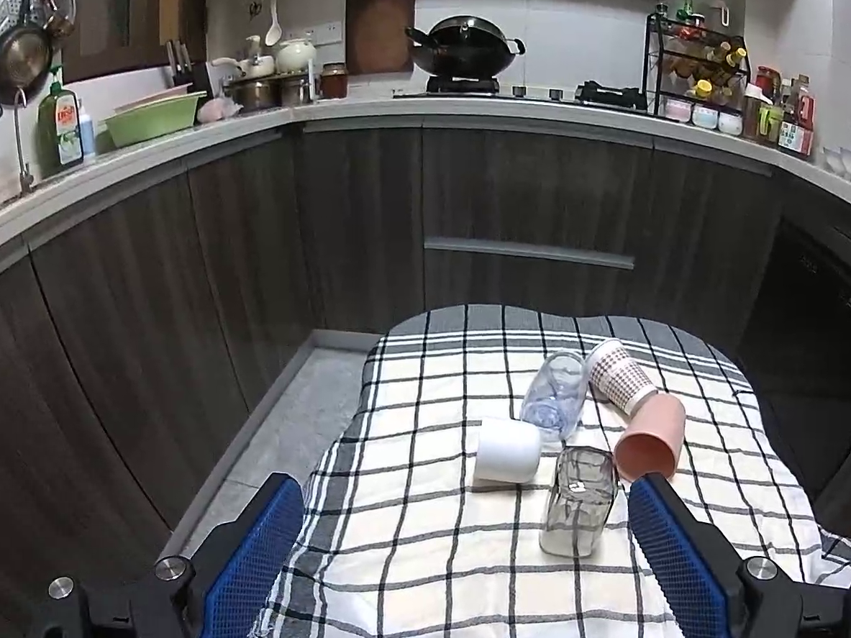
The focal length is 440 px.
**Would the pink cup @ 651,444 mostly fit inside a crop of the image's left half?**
no

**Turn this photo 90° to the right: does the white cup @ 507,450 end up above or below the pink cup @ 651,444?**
above

